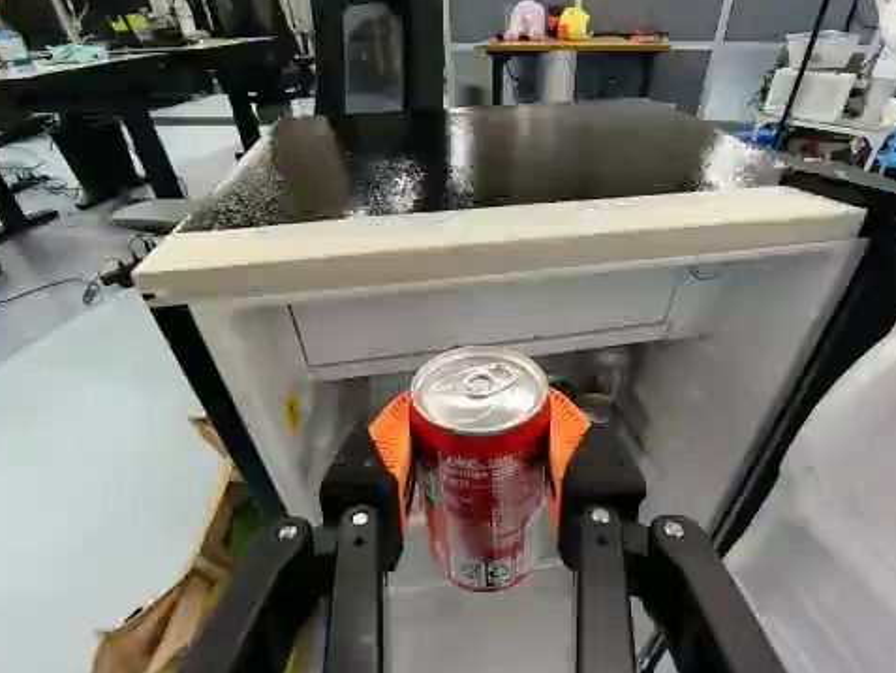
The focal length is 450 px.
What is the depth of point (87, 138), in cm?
264.1
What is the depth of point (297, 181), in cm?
34.9
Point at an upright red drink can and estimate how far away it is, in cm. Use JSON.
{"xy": [485, 497], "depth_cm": 17.5}
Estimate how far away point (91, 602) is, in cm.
84.8
